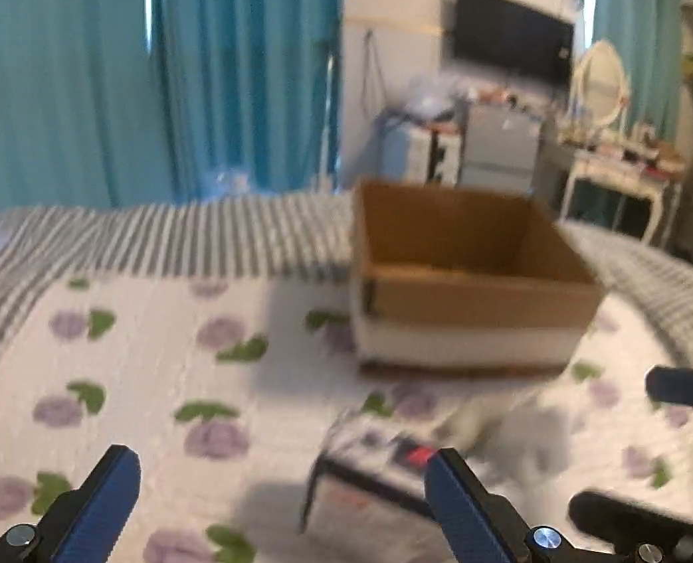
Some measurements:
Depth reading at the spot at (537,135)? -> It's 175.6 cm away.
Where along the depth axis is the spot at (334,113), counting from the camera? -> 204.5 cm, roughly.
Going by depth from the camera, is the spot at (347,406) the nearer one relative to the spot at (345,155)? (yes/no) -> Yes
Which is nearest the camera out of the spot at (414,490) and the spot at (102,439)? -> The spot at (414,490) is nearer.
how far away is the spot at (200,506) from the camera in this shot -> It's about 22.4 cm away.
